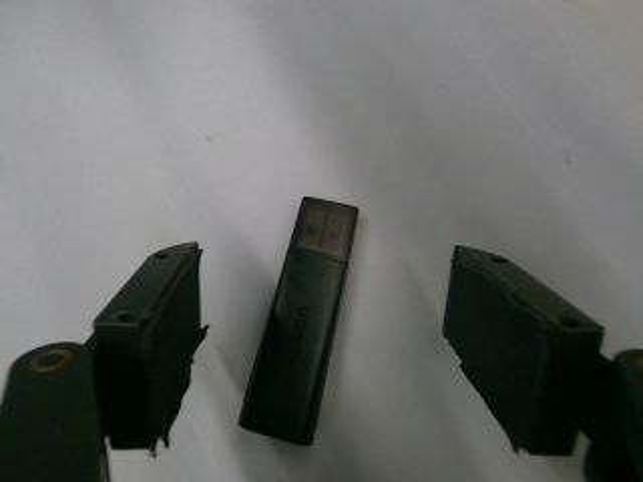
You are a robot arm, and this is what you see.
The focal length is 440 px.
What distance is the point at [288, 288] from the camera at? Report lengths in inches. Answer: Roughly 4.4 inches.
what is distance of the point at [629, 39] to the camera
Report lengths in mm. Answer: Roughly 143 millimeters.
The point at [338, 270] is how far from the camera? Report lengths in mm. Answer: Roughly 112 millimeters.
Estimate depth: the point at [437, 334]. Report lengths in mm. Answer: Roughly 116 millimeters.
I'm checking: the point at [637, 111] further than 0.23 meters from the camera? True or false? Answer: False.
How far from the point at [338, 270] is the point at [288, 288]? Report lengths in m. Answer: Roughly 0.014 meters.
